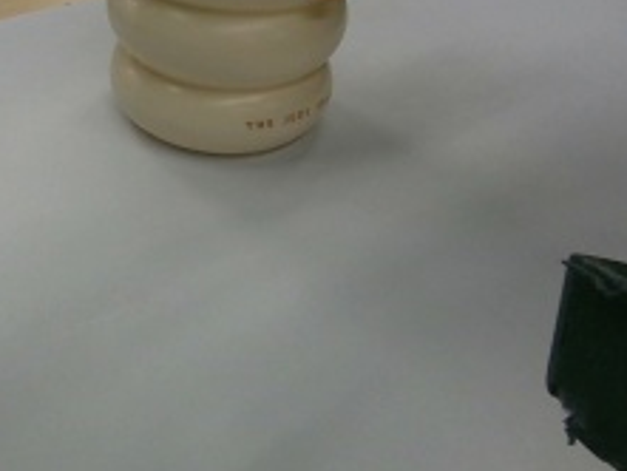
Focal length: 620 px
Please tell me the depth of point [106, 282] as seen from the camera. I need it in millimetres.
211 mm
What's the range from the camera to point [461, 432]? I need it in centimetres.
19.7 cm
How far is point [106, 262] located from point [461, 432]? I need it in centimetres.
13.1 cm
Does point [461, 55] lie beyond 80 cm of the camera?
No
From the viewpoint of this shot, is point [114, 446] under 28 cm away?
Yes
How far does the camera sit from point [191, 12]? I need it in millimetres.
228 mm
